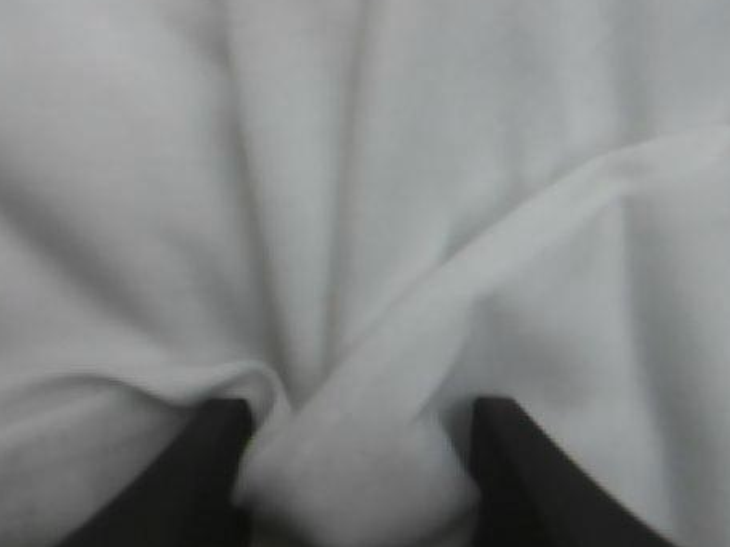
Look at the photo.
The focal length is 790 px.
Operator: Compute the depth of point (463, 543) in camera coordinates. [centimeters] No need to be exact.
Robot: 12
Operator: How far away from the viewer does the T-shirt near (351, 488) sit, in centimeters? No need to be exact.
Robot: 12
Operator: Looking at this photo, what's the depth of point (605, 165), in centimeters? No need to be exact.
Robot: 12
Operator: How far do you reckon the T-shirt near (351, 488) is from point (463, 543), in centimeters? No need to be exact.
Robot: 2
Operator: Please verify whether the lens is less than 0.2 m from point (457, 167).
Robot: Yes.
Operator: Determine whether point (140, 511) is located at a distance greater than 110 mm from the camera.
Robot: No.
